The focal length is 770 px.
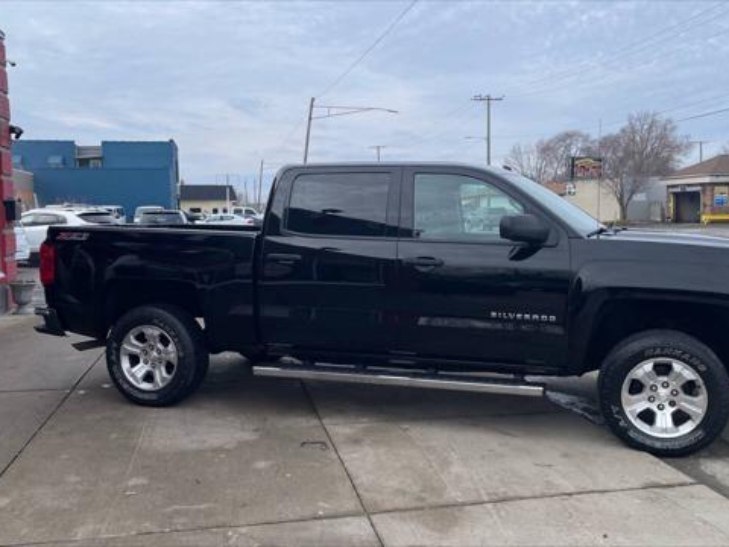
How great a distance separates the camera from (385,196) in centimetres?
578

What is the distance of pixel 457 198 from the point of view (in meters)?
5.63

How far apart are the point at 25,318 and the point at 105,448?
21.9 feet

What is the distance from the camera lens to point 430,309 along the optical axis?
5.48 m

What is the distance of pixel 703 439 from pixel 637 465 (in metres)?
0.52

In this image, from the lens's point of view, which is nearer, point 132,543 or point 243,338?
point 132,543

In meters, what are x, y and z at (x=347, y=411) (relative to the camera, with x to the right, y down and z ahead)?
(-0.14, 1.09, 6.08)

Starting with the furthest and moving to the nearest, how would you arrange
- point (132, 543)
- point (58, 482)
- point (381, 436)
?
point (381, 436), point (58, 482), point (132, 543)

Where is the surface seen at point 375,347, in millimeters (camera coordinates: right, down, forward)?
(86, 545, 5677)

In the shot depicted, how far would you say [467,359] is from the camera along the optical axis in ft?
18.0

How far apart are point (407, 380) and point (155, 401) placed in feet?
6.82

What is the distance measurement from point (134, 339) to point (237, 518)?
101 inches

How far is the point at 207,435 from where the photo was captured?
547cm

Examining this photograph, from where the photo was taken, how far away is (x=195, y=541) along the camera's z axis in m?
3.81

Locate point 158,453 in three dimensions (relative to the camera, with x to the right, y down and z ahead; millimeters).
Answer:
(-1343, 1176, 5075)

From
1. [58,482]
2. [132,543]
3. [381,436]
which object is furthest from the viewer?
[381,436]

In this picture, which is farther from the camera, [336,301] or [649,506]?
[336,301]

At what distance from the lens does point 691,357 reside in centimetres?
495

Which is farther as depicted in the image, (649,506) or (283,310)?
(283,310)

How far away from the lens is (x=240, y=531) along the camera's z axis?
12.9 ft

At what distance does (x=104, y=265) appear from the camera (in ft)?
20.8

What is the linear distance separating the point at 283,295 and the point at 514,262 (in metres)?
1.77

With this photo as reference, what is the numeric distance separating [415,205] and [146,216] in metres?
17.9
